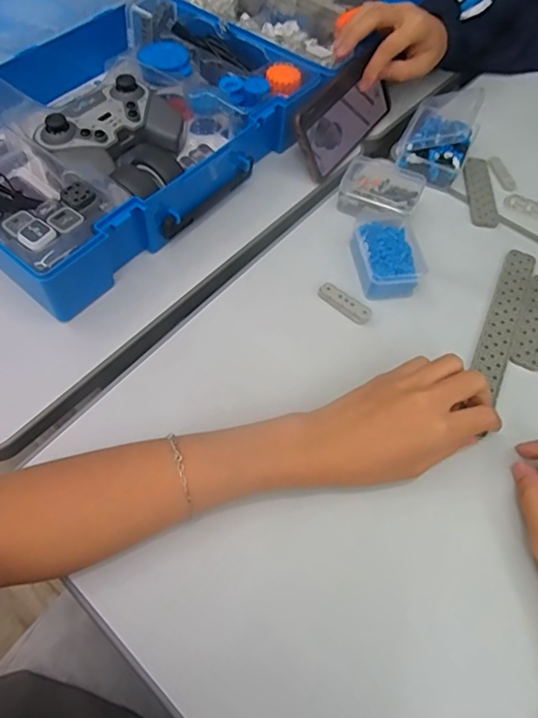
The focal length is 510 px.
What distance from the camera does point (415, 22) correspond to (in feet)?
1.666

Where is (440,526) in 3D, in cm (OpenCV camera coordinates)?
(11.6, 11.4, 37.5)

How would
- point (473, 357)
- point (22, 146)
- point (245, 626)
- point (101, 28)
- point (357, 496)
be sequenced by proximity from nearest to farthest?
point (245, 626), point (357, 496), point (473, 357), point (22, 146), point (101, 28)

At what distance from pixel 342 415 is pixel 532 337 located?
0.203 metres

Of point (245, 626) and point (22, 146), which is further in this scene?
point (22, 146)

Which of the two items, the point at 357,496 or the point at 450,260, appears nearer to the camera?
the point at 357,496

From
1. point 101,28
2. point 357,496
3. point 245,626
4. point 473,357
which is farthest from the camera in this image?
point 101,28

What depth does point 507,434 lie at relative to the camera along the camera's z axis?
41.4cm

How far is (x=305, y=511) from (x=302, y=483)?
1.31 inches

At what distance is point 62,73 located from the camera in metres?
0.559

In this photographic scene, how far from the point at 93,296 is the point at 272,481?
0.719 feet

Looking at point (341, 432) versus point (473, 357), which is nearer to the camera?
point (341, 432)

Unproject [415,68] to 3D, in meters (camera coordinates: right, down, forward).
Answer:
(0.156, -0.312, 0.537)

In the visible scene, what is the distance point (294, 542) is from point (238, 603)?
0.175 feet

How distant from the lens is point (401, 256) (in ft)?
1.512

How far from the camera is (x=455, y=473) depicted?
39.7cm

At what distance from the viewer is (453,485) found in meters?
0.392

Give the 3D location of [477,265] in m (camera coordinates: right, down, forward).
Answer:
(0.194, -0.089, 0.491)

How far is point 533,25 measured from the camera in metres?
0.639

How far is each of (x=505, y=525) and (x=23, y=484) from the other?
1.061ft

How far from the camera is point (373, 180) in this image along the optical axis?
0.511 meters

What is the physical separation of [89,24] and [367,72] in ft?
1.046

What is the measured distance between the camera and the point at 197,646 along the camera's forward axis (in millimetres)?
339
